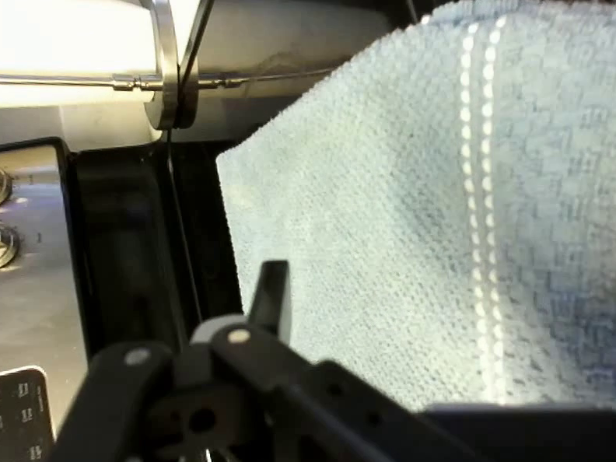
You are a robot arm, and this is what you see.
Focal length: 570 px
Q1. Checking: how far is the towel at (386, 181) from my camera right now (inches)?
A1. roughly 8.9 in

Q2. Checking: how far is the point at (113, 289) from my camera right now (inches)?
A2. roughly 26.9 in

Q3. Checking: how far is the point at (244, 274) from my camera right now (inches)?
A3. roughly 16.7 in

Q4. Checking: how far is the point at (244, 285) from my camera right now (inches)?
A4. roughly 16.8 in

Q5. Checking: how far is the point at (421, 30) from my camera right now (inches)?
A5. roughly 7.7 in

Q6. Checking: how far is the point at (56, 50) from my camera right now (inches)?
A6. roughly 22.4 in

